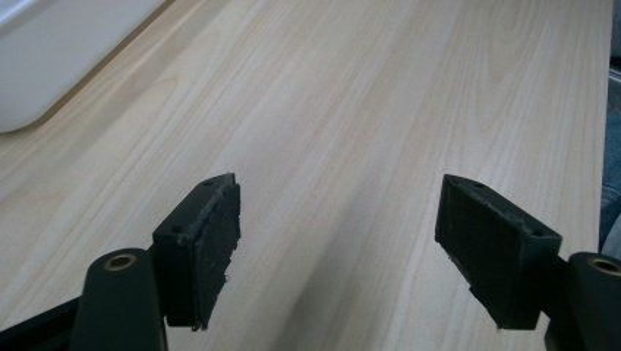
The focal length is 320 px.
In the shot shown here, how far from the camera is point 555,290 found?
66 mm

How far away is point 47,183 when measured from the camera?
14.7 centimetres

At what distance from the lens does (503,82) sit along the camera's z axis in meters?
0.199

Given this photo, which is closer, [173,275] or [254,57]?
[173,275]

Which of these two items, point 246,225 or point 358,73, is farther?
point 358,73

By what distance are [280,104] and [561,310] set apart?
0.487ft

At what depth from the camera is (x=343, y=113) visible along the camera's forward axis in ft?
0.586

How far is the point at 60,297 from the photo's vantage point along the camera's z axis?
128 millimetres

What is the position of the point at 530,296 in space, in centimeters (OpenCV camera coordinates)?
(4.8, 2.6, 6.8)

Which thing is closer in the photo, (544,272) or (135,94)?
(544,272)

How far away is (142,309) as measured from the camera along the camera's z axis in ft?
0.174

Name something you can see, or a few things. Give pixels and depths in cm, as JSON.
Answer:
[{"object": "bin", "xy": [50, 59], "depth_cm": 14.3}]

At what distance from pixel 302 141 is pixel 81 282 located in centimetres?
11.7

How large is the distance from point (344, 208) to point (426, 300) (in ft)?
0.179

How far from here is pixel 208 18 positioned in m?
0.201

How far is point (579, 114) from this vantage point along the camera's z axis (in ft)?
0.632

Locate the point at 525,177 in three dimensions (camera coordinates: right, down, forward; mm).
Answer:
(116, 1, 170)
